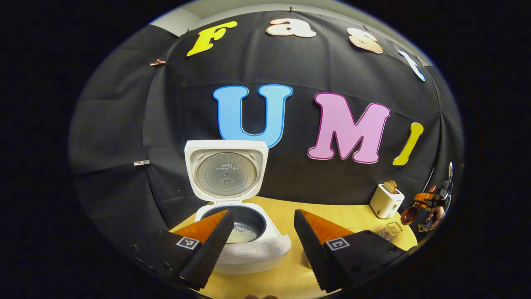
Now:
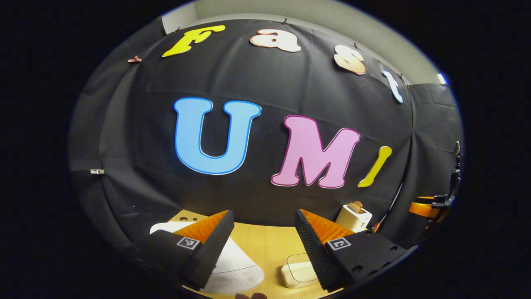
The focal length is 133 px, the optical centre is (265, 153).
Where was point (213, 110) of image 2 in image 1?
[249, 95]
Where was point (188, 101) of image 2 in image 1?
[225, 89]
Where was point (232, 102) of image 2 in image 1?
[265, 86]
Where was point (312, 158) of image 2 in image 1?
[345, 132]
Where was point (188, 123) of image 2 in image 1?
[229, 108]
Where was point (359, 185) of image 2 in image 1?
[394, 163]
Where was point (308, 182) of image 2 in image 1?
[343, 156]
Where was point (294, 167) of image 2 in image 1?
[328, 140]
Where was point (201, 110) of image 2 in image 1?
[239, 96]
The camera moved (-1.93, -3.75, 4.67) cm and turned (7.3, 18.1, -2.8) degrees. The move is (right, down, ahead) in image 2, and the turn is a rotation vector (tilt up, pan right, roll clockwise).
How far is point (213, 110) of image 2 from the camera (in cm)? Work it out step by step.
In image 1: (249, 95)
Lens distortion: too large to triangulate
Depth ≈ 42.2 cm
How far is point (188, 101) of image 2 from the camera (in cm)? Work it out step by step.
In image 1: (225, 89)
Lens distortion: too large to triangulate
Depth ≈ 39.9 cm
